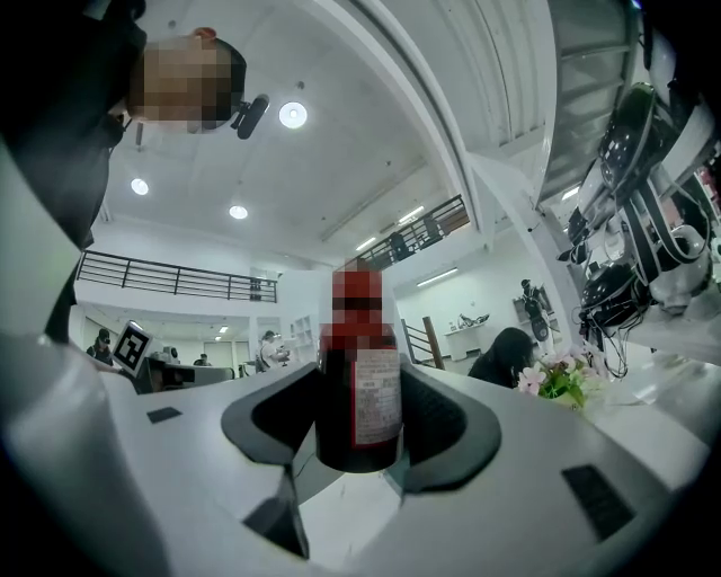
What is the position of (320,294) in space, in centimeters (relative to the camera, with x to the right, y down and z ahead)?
(-95.9, 22.9, 371.7)

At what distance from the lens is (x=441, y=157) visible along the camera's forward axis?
3837 millimetres

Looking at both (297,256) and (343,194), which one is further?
(297,256)

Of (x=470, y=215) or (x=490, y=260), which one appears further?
(x=490, y=260)

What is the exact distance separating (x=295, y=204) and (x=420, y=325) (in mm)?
5443

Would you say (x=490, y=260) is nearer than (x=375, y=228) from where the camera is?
Yes

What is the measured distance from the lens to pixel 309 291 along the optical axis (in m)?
4.071

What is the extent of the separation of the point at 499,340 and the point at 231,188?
6.221 meters

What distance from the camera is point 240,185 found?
148.60 inches

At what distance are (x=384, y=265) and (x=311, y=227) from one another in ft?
11.189

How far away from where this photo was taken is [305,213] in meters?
5.510

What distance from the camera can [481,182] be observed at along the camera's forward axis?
1.514 m

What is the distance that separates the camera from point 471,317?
3.972 meters

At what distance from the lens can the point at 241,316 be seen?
412.0 cm

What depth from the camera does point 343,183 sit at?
476.5 cm

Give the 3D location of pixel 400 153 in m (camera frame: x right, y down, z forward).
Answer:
(1.052, -3.731, 4.111)

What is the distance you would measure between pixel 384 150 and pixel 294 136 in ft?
7.785

